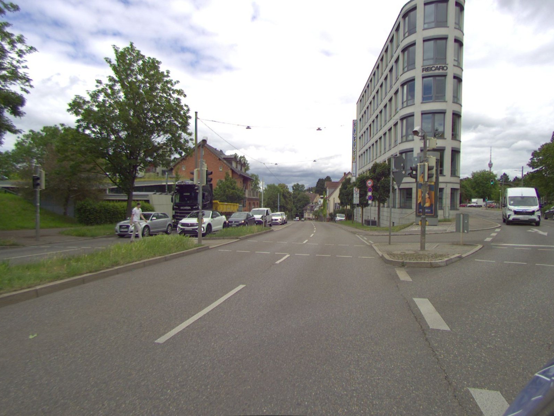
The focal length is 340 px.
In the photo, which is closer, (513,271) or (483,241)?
(513,271)

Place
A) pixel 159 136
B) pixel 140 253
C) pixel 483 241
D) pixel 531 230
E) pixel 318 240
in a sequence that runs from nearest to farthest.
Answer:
pixel 140 253
pixel 483 241
pixel 318 240
pixel 531 230
pixel 159 136

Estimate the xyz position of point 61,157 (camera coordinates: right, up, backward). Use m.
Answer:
(-14.38, 3.24, -22.61)

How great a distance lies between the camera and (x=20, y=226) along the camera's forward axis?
21.3 metres

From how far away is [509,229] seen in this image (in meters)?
20.3

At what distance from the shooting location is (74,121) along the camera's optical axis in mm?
21401

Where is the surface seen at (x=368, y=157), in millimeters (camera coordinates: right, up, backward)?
(14529, 7709, -54829)

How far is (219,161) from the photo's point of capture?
193 feet

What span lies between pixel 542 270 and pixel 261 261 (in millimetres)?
6730

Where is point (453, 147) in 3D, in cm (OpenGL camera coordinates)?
(1671, 550, -3293)

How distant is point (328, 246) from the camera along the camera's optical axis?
13972 mm

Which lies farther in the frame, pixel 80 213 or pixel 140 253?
pixel 80 213

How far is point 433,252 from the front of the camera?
10274mm

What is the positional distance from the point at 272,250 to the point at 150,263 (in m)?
4.61

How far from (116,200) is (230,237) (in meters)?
19.0

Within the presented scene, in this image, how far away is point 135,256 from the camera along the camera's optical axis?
8796mm

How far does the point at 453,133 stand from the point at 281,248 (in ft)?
89.5

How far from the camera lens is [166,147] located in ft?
76.9

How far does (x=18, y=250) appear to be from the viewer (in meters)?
12.7

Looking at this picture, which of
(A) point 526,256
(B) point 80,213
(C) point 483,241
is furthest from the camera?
(B) point 80,213

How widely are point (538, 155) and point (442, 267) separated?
77.8 meters

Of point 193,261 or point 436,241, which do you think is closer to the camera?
point 193,261

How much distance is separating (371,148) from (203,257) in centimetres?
4880
